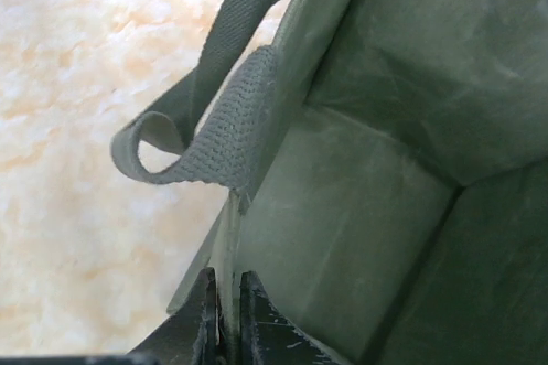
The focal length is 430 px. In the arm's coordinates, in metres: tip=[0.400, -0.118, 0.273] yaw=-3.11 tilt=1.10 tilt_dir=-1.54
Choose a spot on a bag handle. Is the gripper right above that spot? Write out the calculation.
Bag handle: pixel (219, 154)
Spot straight below the gripper: (236, 309)
Error right in the picture: about -0.003 m
Error up in the picture: about 0.033 m
Picture right, in the arm's axes = (cos(yaw), sin(yaw)) = (cos(-3.11), sin(-3.11)) = (-1.000, -0.032)
Picture up, in the arm's axes = (-sin(yaw), cos(yaw)) = (0.032, -1.000)
Move = error right * picture right + error up * picture up = -0.003 * (-1.000, -0.032) + 0.033 * (0.032, -1.000) = (0.004, -0.033) m
Target = tip + move = (0.400, -0.118) + (0.004, -0.033) = (0.404, -0.151) m
Distance to move = sqrt(0.004^2 + (-0.033)^2) = 0.033 m
Lined up (within 0.02 m)? 0.033 >= 0.02, so no
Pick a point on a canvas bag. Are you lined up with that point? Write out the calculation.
Canvas bag: pixel (391, 146)
Spot straight below the gripper: (236, 309)
Error right in the picture: about 0.120 m
Error up in the picture: about 0.117 m
Picture right, in the arm's axes = (cos(yaw), sin(yaw)) = (cos(-3.11), sin(-3.11)) = (-1.000, -0.032)
Picture up, in the arm's axes = (-sin(yaw), cos(yaw)) = (0.032, -1.000)
Move = error right * picture right + error up * picture up = 0.120 * (-1.000, -0.032) + 0.117 * (0.032, -1.000) = (-0.116, -0.121) m
Target = tip + move = (0.400, -0.118) + (-0.116, -0.121) = (0.284, -0.239) m
Distance to move = sqrt((-0.116)^2 + (-0.121)^2) = 0.168 m
Lined up (within 0.02 m)? 0.168 >= 0.02, so no
